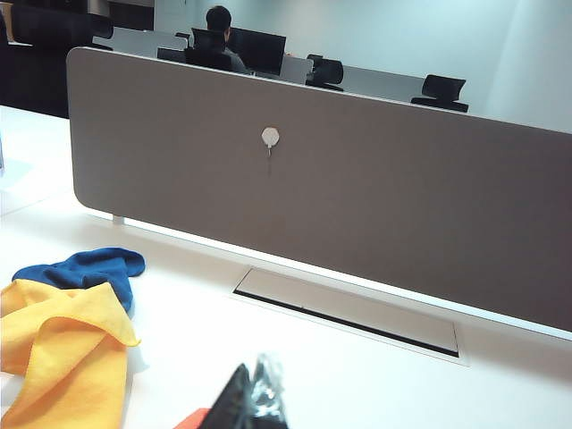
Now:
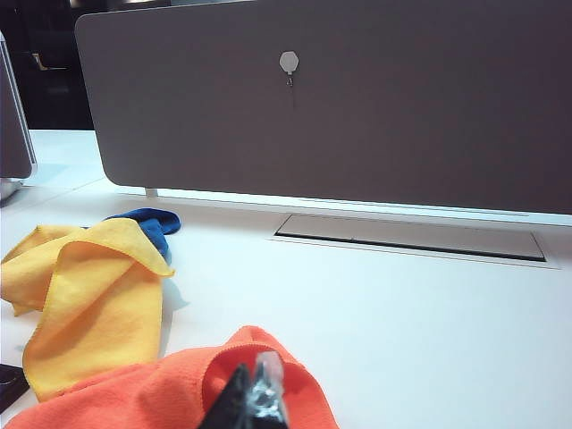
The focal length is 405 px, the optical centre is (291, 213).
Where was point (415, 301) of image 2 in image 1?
[346, 388]
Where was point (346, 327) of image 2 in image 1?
[285, 410]
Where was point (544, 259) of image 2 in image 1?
[457, 354]
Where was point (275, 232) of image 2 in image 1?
[234, 289]
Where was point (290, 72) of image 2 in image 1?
[269, 146]
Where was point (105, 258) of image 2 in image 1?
[81, 330]
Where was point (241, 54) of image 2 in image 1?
[228, 119]
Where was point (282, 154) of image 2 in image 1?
[251, 212]
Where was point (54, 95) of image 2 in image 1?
[21, 70]
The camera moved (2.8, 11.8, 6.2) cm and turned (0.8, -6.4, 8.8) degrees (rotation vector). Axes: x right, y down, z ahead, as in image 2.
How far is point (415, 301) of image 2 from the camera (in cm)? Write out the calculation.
In image 1: (346, 388)
Lens distortion: small
Without the rotation = (346, 388) rotated by (-0.8, 6.4, -8.8) degrees = (421, 385)
Parallax in y = 385 − 301 = 84 px
Pixels from centre = 385 − 213 = 172 px
Depth = (focal length × move down − pixels from centre × move ahead) / parallax = (405 × 11.8 − 172 × 6.2) / 84 = (4779 − 1066.4) / 84 = 3712.6 / 84 = 44.2 cm
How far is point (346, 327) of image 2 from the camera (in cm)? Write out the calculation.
In image 1: (285, 410)
Lens distortion: small
Without the rotation = (285, 410) rotated by (-0.8, 6.4, -8.8) degrees = (362, 414)
Parallax in y = 414 − 327 = 87 px
Pixels from centre = 414 − 213 = 201 px
Depth = (focal length × move down − pixels from centre × move ahead) / parallax = (405 × 11.8 − 201 × 6.2) / 87 = (4779 − 1246.2) / 87 = 3532.8 / 87 = 40.6 cm
